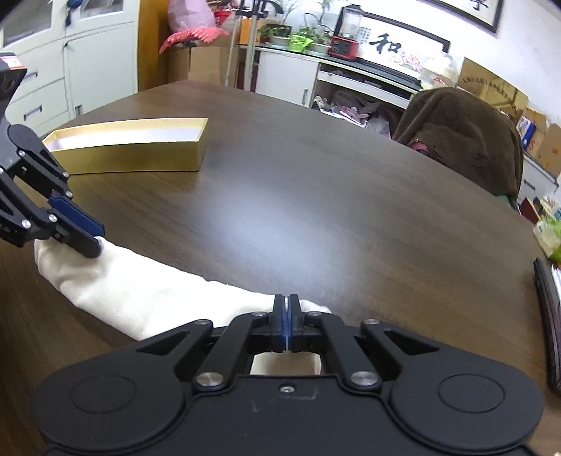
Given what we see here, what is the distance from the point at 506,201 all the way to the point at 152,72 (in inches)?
102.26

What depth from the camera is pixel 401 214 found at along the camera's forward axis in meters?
0.353

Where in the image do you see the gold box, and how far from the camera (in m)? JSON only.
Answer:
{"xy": [129, 145], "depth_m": 0.291}

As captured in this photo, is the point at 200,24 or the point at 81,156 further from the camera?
the point at 200,24

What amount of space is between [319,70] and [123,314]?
1.792 metres

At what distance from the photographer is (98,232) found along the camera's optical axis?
0.604ft

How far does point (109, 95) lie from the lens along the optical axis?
1179 millimetres

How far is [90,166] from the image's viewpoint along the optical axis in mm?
296

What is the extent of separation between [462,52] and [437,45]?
8.16 inches

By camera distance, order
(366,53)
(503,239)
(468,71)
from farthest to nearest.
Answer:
(366,53) → (468,71) → (503,239)

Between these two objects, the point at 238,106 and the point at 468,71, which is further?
the point at 468,71

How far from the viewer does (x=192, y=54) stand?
55.86 inches

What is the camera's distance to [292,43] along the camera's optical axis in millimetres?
1452

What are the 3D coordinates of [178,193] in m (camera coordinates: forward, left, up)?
(0.303, 0.129, 0.061)

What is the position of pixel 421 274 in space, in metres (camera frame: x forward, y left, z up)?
(0.277, -0.158, -0.035)

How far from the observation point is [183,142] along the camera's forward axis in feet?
1.001

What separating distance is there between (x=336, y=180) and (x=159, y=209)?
0.817 feet

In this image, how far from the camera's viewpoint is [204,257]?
0.244 meters
